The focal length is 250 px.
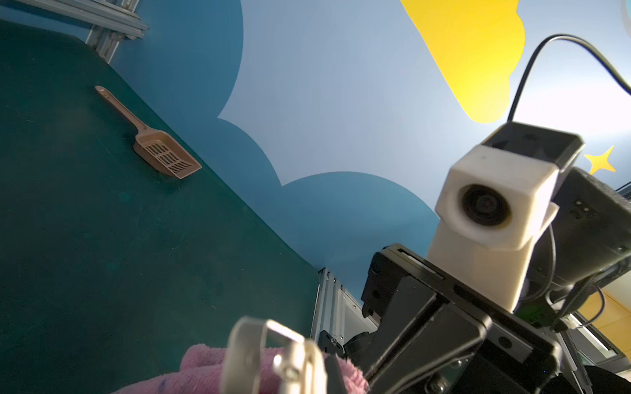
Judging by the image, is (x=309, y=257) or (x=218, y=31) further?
(x=309, y=257)

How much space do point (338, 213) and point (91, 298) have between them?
1.598 feet

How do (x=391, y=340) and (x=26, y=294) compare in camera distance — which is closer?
(x=391, y=340)

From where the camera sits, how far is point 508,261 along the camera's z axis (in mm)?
119

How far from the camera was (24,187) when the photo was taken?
288 millimetres

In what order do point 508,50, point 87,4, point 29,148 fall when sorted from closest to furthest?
point 29,148
point 87,4
point 508,50

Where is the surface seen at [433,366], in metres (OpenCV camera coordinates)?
(0.056, 0.075, 0.109)

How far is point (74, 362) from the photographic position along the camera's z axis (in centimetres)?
22.3

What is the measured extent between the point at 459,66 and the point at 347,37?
226 mm

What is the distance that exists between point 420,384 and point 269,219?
22.33 inches

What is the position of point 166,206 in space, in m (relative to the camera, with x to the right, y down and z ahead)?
(-0.250, 0.017, 0.420)

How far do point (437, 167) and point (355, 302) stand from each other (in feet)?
1.35

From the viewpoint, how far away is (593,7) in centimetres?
46.1

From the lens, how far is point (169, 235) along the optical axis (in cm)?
38.9

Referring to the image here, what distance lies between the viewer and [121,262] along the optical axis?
1.025 ft

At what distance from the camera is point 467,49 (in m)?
0.50

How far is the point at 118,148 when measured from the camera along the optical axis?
42.3cm

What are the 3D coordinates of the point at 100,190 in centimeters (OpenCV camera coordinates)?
(-30.0, -0.8, 35.2)

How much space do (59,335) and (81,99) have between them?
36.6 centimetres

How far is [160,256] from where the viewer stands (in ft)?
1.17

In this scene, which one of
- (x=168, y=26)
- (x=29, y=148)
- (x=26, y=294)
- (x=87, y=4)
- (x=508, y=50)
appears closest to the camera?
(x=26, y=294)

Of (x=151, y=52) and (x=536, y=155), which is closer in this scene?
(x=536, y=155)

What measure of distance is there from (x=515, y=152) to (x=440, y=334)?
0.276 feet
